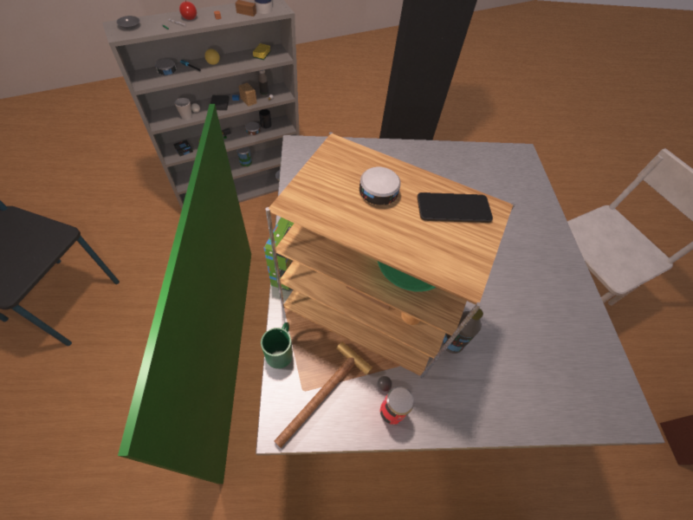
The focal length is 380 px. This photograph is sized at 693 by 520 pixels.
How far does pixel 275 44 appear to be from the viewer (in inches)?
77.92

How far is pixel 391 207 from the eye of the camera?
80.4 centimetres

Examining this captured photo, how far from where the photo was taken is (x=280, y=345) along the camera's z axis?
1081 millimetres

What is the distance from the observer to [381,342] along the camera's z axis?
3.621 feet

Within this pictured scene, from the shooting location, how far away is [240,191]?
254.5cm

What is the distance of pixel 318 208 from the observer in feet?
2.587

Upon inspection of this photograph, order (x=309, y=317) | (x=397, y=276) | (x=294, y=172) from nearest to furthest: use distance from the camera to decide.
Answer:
(x=397, y=276) < (x=309, y=317) < (x=294, y=172)

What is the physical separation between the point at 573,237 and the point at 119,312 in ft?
7.095

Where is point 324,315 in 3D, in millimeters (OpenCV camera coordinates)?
(-65, 165, 1137)

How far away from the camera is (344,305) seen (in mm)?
997

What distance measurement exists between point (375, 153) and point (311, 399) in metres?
0.637

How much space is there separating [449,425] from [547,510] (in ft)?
3.731

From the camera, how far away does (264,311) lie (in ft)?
6.915

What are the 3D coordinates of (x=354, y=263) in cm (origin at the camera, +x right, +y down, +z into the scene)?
(1.9, 0.9, 89.5)

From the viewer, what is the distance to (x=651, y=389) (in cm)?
202.0

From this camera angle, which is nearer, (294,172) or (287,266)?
(287,266)

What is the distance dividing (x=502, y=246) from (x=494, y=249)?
625 millimetres

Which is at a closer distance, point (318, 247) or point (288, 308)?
point (318, 247)

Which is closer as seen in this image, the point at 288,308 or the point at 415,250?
the point at 415,250

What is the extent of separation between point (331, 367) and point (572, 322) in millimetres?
760

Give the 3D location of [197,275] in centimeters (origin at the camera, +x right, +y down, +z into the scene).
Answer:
(-49.0, 5.0, 125.9)

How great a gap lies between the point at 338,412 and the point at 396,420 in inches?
6.04

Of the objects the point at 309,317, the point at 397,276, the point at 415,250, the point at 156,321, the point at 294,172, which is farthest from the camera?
the point at 294,172
